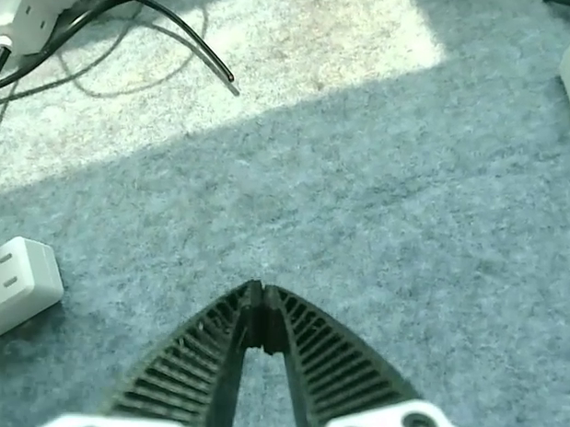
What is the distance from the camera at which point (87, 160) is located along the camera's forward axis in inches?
9.00

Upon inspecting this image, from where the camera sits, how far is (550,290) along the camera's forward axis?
15.9cm

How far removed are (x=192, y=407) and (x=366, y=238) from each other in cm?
11.6

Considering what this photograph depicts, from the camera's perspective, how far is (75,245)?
20.7 cm

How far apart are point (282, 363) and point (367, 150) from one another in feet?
0.345

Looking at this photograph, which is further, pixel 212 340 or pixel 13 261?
pixel 13 261

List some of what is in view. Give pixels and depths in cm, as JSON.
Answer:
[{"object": "white outlet socket", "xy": [19, 281], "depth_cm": 18.2}]

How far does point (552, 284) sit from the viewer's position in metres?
0.159

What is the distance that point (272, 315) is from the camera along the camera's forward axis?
11.6 centimetres

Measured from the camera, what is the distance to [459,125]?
0.197 metres

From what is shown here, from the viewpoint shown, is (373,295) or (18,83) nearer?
(373,295)

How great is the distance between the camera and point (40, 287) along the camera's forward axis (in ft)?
0.609

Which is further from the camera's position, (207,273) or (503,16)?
(503,16)

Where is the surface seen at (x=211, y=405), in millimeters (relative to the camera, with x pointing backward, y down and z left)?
(-83, 38, 14)

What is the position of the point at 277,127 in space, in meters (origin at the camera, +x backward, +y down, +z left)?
(-0.216, -0.045, 0.004)

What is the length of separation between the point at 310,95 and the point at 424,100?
2.31 inches

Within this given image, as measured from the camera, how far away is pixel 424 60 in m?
0.218

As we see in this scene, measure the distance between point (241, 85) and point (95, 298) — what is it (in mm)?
133
